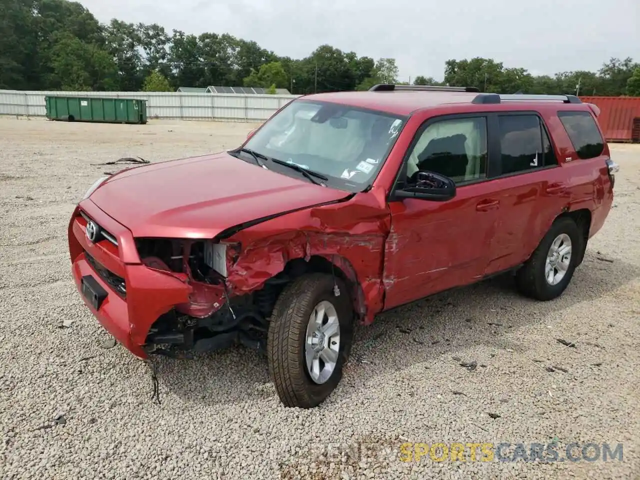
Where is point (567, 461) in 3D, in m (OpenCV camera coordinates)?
(1.45, 1.29, 3.07)

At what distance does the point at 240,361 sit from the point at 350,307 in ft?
3.05

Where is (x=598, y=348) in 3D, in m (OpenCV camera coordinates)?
(2.35, 0.92, 4.44)

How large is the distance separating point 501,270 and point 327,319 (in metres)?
2.09

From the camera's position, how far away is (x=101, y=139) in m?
20.6

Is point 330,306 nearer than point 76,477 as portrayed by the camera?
No

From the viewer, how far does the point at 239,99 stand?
43562mm

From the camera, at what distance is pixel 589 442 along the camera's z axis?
324 centimetres

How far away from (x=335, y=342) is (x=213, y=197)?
4.07 feet

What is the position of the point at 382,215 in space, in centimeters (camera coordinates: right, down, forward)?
(42, -17, 352)

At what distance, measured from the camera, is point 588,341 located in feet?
15.0

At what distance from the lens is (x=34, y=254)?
585 cm

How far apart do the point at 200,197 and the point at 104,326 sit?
98cm

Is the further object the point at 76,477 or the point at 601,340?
the point at 601,340

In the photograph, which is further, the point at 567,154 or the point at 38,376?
the point at 567,154

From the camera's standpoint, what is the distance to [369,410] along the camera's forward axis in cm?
339

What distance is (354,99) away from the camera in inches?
173

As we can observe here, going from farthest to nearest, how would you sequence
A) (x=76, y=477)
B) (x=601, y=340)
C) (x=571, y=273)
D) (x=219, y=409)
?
1. (x=571, y=273)
2. (x=601, y=340)
3. (x=219, y=409)
4. (x=76, y=477)

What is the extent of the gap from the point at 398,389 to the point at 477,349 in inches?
39.5

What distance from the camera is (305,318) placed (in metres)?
3.19

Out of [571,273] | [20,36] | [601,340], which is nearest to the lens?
[601,340]

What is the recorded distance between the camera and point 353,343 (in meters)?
4.22

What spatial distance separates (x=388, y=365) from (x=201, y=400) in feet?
4.53
